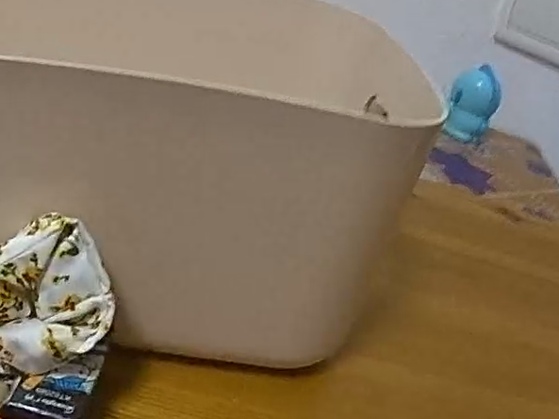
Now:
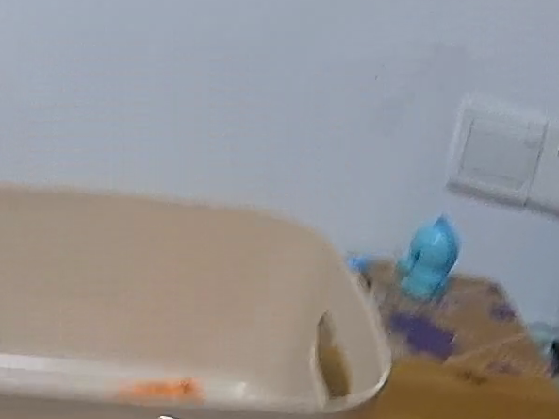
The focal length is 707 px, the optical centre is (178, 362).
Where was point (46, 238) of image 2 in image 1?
[87, 8]
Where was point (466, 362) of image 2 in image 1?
[502, 200]
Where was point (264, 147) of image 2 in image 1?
out of view
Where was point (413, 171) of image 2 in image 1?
[460, 18]
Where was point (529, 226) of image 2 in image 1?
out of view
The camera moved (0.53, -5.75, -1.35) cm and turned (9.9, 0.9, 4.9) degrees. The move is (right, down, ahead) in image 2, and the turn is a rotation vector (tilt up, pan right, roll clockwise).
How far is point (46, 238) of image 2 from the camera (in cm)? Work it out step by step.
Match in image 1: (87, 8)
Lens distortion: too large to triangulate
Estimated depth ~ 40.6 cm
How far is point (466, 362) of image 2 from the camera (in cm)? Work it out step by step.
Match in image 1: (502, 200)
Lens distortion: too large to triangulate
Estimated depth ~ 51.8 cm
